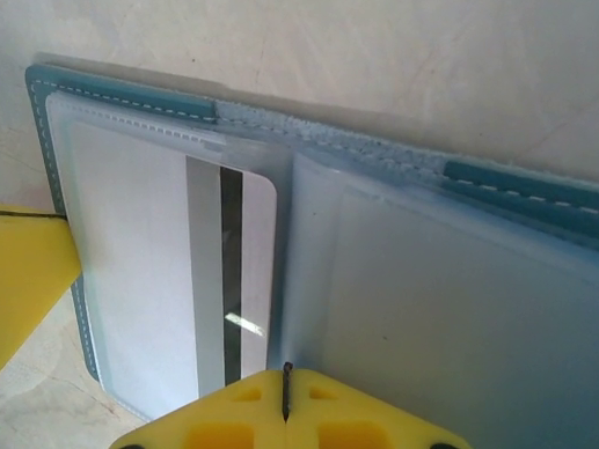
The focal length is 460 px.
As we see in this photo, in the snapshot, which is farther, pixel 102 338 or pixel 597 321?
pixel 102 338

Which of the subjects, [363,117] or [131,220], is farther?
[131,220]

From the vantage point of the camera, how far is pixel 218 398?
0.248 ft

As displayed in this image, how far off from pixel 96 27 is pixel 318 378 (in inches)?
3.31

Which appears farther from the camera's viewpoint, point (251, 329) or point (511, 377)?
point (251, 329)

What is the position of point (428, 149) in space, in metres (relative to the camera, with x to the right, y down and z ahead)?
(0.020, -0.011, 0.071)

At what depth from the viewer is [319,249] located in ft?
0.27

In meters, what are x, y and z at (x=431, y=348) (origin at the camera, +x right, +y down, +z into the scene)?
(0.022, 0.021, 0.078)

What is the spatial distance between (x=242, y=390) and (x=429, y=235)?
41 millimetres

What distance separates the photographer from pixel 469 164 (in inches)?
2.67

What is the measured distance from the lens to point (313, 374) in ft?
0.28

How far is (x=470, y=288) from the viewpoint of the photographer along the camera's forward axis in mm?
71

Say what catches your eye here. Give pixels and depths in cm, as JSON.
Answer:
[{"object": "striped card", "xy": [146, 245], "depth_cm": 10.5}]

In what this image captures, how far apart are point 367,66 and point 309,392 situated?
55 millimetres

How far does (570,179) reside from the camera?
0.06 m

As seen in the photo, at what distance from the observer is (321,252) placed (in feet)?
0.27

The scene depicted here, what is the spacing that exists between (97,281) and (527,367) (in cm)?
10.4

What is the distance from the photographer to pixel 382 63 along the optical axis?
6.9 cm
